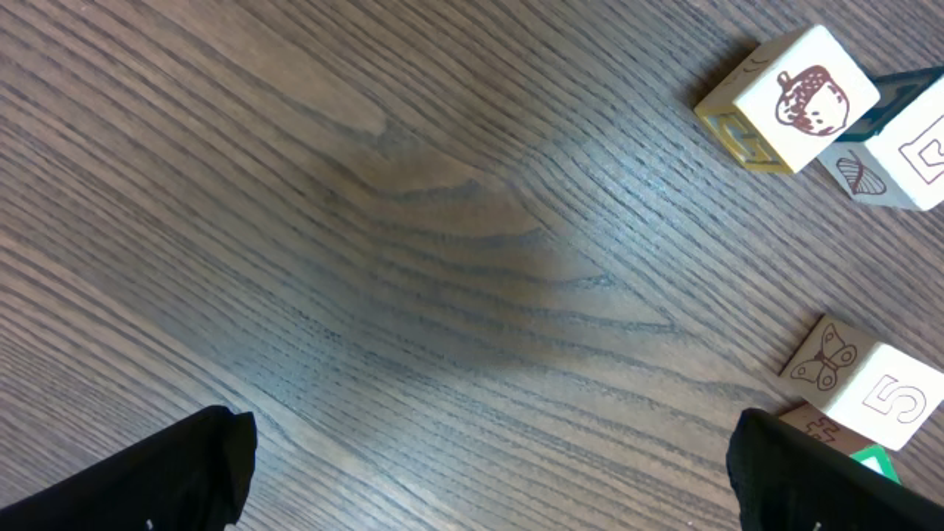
### Tell me the along-axis distance from the gripper's tips to the butterfly cube near (863, 382). I need it in inches. Digits only.
2.2

### To center the gripper on the butterfly cube near (863, 382), go left or right?
right

